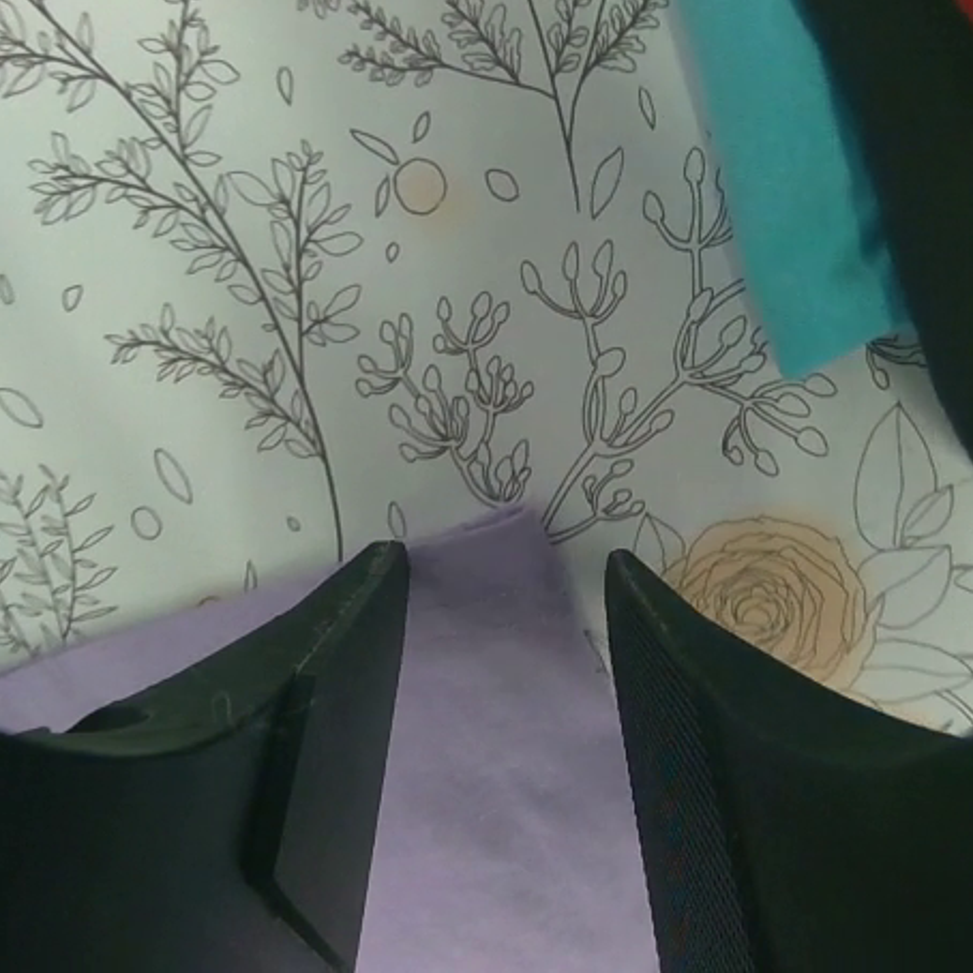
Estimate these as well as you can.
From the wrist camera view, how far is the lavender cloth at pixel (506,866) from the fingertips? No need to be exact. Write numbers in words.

sixty-six millimetres

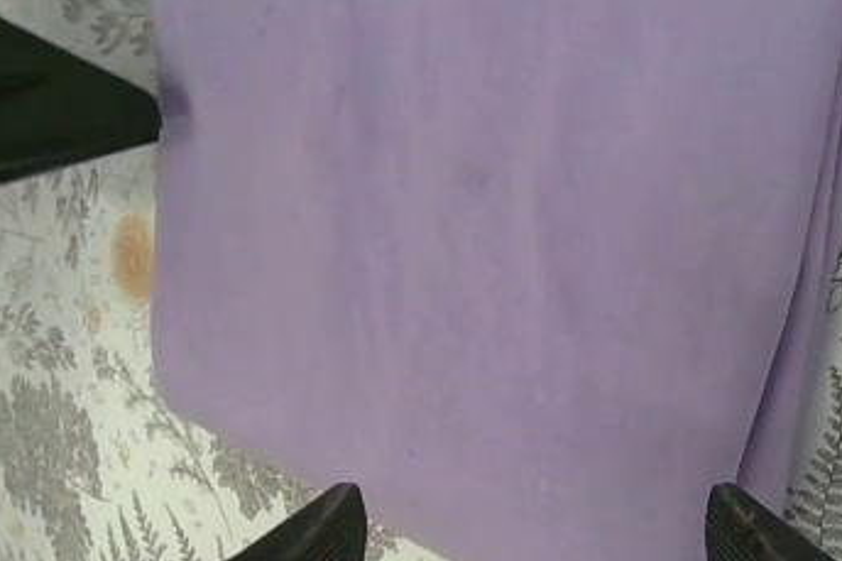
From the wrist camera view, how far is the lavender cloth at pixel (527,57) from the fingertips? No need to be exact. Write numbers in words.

one hundred thirty-six millimetres

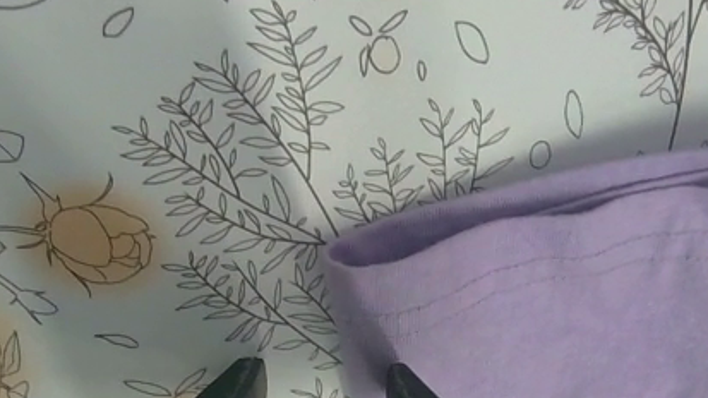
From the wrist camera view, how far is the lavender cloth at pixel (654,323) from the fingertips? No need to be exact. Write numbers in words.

ninety-three millimetres

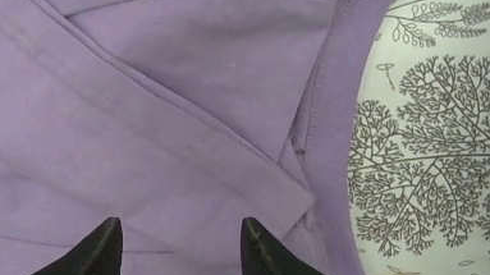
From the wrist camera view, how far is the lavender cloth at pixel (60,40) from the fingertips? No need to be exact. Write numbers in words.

one hundred twenty-four millimetres

